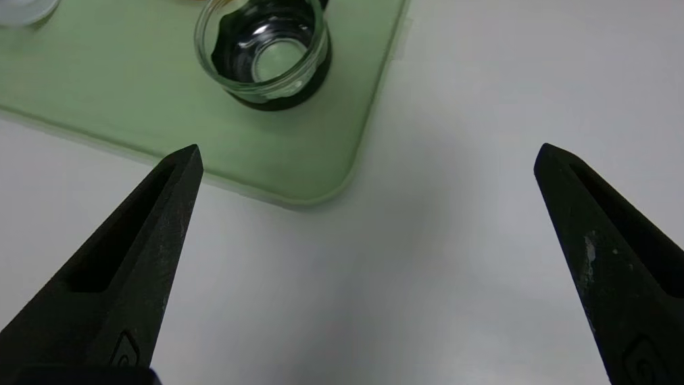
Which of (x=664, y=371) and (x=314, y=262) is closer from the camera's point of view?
(x=664, y=371)

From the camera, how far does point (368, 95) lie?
28.2 cm

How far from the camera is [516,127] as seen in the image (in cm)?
26.5

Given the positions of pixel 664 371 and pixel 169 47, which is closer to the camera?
pixel 664 371

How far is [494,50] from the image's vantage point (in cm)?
27.6

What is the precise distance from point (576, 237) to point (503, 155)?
0.567ft

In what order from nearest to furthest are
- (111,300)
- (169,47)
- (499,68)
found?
(111,300) → (499,68) → (169,47)

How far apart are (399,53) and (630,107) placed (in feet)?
0.460

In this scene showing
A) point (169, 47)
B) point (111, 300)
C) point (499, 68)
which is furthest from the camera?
point (169, 47)

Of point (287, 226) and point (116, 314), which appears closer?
point (116, 314)

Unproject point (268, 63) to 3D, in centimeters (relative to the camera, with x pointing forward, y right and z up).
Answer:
(29.6, -5.0, 8.9)

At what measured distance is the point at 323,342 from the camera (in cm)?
25.8

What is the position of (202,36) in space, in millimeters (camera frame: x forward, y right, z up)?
(253, -82, 92)

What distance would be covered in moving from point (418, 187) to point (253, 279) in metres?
0.116

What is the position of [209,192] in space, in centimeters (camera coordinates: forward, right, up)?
(28.7, -8.7, 0.0)

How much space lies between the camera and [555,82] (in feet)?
0.875

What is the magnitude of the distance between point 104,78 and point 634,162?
35.5 cm

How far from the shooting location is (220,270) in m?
0.276

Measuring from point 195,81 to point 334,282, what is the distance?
0.556 feet

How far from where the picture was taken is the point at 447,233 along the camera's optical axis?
0.852 feet

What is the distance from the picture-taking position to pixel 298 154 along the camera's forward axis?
282mm

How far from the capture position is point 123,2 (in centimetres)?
32.6

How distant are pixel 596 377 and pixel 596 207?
0.619 feet
